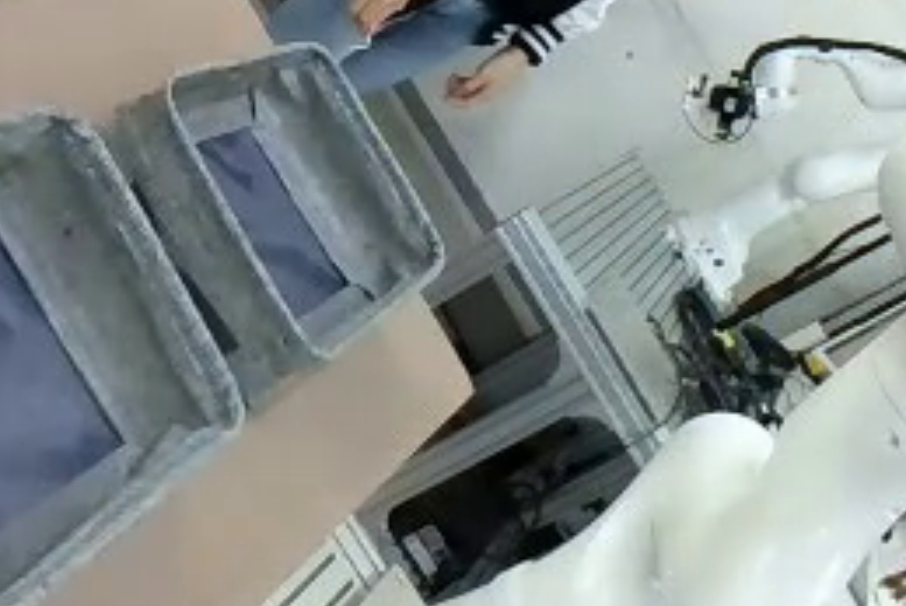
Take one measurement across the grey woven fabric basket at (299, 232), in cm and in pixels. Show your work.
Physical size ≈ 24.1 cm
Opposite edges: (208, 71), (352, 336)
Apparent size = √((352 - 208)² + (336 - 71)²) = 302 px
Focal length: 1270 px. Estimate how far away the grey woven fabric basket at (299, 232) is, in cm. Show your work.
Depth = focal length × physical size / apparent size = 1270 × 24.1 / 302 = 101.3 cm
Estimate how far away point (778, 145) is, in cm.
311.9
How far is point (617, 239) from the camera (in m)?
2.37
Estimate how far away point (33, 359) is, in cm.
69.9
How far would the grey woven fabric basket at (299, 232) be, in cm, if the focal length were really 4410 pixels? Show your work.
Depth = focal length × physical size / apparent size = 4410 × 24.1 / 302 = 351.9 cm
